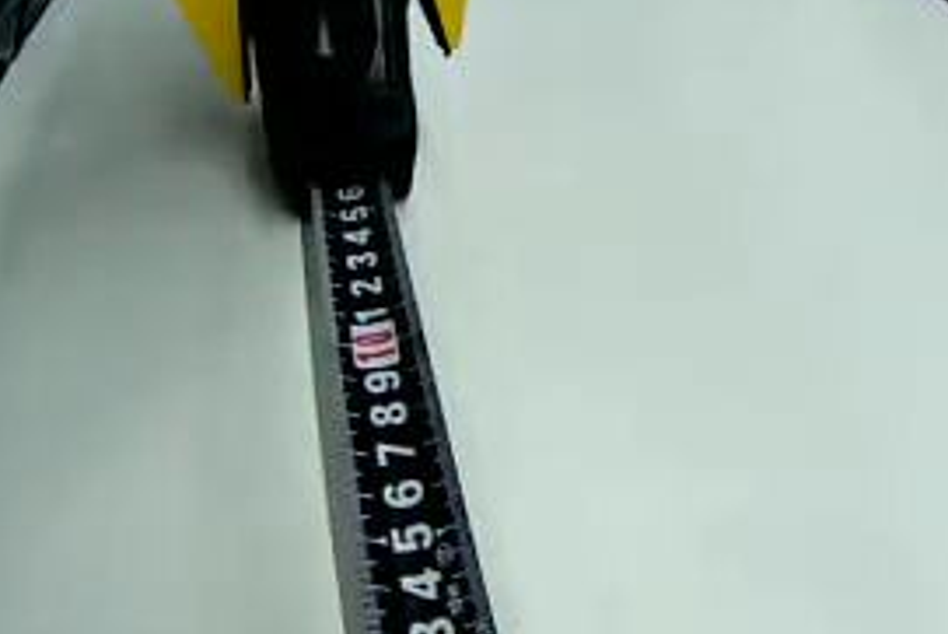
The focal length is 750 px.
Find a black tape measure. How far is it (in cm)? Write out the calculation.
Location: (400, 516)
Edge pixels: (336, 511), (455, 481)
Apparent size = √((455 - 336)² + (511 - 481)²) = 123 px
Actual size ≈ 2.5 cm
Distance = focal length × actual size / apparent size = 750 × 2.5 / 123 = 15.2 cm
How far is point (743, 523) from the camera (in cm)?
15.3
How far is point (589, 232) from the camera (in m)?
0.21
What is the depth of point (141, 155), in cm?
24.7
